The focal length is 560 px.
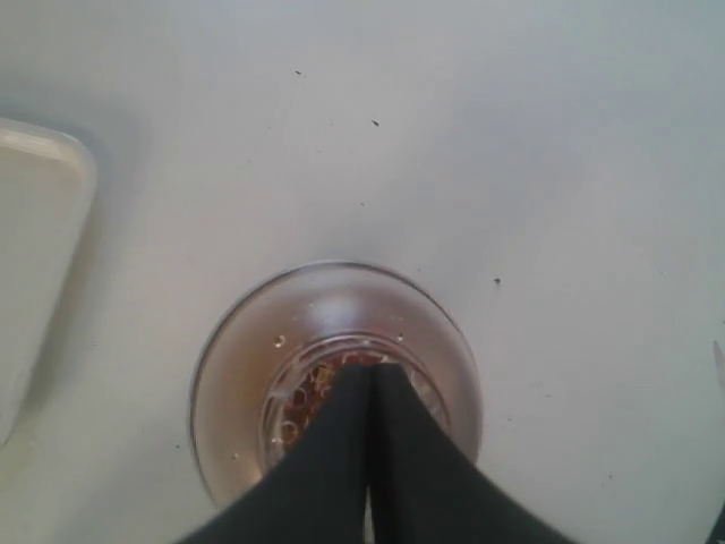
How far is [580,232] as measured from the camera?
33.0 centimetres

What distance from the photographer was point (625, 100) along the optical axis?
348 millimetres

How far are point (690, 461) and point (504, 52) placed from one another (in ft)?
0.850

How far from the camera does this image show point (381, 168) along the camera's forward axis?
323 millimetres

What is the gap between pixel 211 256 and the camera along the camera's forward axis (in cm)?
30.6

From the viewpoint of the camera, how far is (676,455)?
1.030 feet

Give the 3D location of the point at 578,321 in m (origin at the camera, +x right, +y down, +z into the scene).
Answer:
(0.124, 0.043, 0.321)

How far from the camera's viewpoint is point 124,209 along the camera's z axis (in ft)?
1.005

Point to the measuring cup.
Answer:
(232, 375)

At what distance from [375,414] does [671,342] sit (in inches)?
11.39

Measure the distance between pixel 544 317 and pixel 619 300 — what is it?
0.046m

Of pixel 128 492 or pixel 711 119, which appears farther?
pixel 711 119

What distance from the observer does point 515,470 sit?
0.305 meters

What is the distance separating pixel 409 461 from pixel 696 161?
13.50 inches

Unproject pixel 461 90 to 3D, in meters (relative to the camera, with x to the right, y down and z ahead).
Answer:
(0.061, -0.094, 0.337)

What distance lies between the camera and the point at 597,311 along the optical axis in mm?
323
